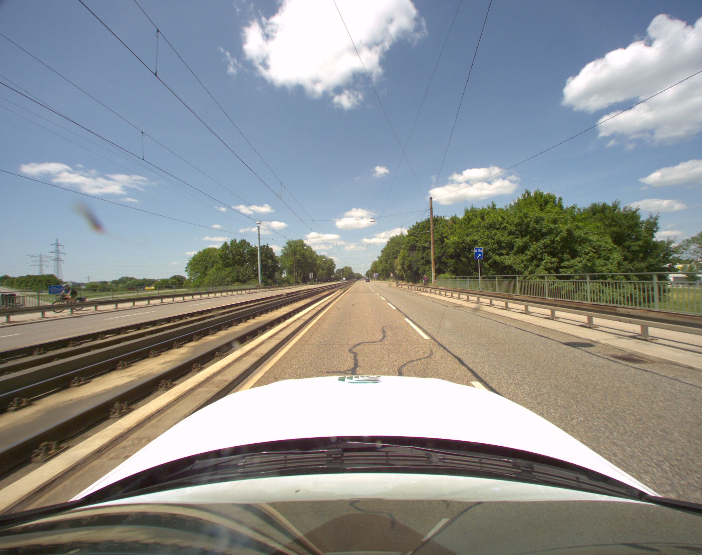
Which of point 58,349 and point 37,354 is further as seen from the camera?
point 58,349

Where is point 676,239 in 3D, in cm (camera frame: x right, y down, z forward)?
(3837, -436, 3143)

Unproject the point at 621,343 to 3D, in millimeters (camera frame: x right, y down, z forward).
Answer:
(5436, 1362, 5374)

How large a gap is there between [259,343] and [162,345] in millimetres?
2208

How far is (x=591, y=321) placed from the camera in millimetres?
7036

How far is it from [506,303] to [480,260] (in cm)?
1108

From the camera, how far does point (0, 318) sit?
1392cm

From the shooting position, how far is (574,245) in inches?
738

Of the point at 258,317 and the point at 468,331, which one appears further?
the point at 258,317

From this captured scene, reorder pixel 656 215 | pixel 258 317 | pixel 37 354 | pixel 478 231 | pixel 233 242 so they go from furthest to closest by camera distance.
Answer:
pixel 233 242 > pixel 656 215 > pixel 478 231 > pixel 258 317 > pixel 37 354

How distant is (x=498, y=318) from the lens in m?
9.03

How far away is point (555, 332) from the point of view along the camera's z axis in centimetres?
677

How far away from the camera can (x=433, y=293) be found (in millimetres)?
21811

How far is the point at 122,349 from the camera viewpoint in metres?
5.56

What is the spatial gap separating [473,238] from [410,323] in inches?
729

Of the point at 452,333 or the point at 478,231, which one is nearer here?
the point at 452,333

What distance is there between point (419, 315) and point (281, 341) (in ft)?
19.5

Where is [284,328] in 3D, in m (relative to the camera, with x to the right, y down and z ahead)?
(-2.00, 1.45, 7.38)

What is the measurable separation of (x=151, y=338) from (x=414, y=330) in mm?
6627

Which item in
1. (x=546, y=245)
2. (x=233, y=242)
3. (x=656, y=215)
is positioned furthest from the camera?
(x=233, y=242)

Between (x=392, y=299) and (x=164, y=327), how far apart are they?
40.5ft

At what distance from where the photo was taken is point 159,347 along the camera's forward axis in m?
5.74

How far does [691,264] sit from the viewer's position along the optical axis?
7444cm
